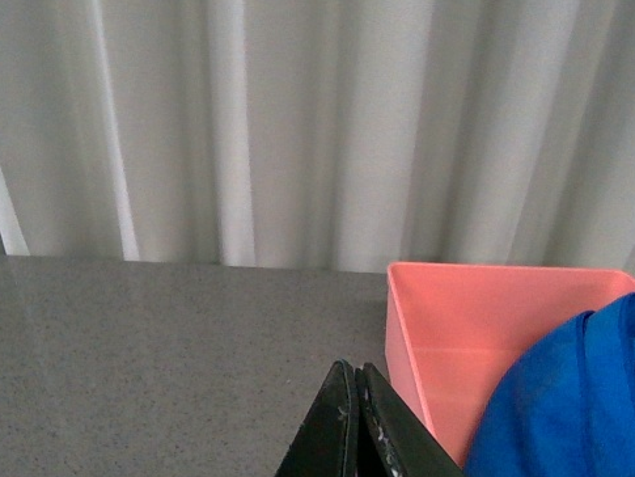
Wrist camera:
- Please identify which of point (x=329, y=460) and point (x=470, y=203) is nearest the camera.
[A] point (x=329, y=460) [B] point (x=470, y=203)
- [A]
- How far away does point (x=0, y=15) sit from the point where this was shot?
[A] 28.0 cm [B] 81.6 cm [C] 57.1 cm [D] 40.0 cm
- [C]
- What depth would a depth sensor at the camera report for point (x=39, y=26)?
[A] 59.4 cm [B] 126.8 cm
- [A]
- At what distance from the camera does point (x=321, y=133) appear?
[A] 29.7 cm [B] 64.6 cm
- [B]
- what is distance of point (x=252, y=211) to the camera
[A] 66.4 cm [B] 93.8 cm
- [A]
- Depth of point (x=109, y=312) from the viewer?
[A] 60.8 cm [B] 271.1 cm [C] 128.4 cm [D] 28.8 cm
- [A]
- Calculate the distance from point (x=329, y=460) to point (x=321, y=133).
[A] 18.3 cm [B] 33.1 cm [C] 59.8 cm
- [C]
